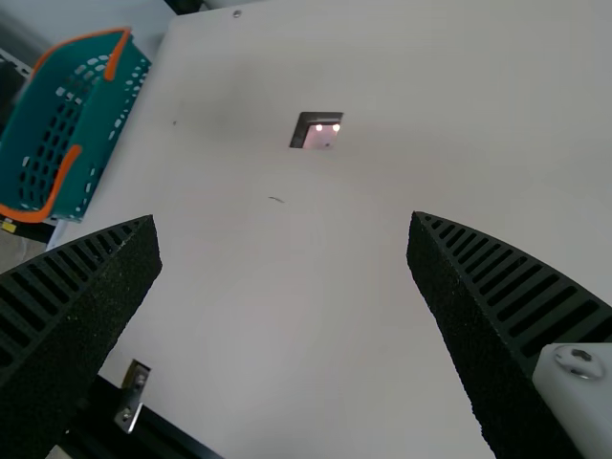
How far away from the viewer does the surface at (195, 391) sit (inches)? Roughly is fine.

17 inches

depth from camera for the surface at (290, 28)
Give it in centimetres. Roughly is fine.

54 centimetres

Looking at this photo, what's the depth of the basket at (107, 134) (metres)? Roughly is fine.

0.64 metres

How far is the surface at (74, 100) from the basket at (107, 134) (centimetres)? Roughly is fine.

26 centimetres

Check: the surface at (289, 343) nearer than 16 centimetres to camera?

No

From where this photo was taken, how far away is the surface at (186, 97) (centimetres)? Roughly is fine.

61 centimetres

